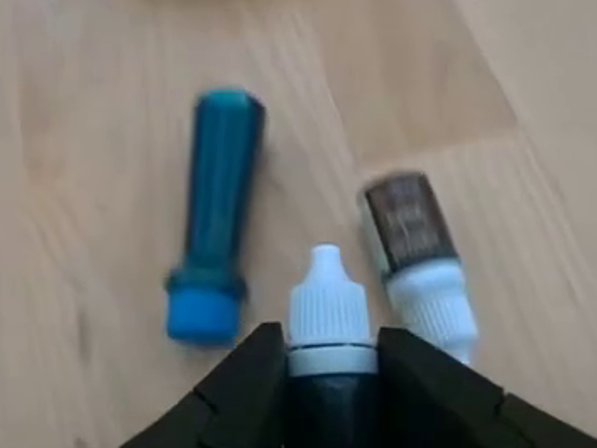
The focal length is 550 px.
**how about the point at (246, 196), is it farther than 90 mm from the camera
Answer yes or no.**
Yes

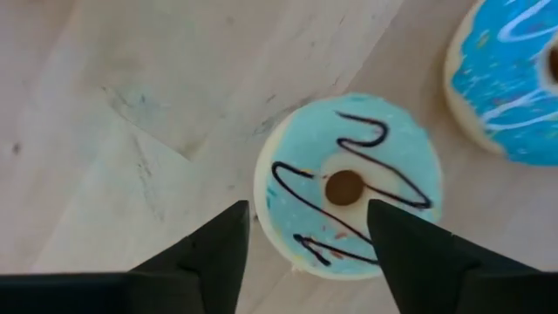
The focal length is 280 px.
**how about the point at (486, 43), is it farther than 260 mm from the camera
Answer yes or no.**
No

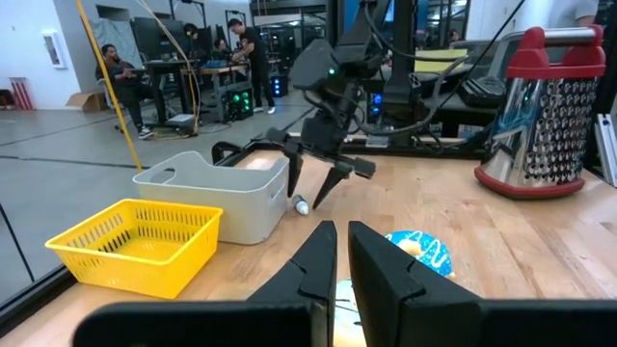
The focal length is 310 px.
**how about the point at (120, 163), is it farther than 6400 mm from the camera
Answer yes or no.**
No

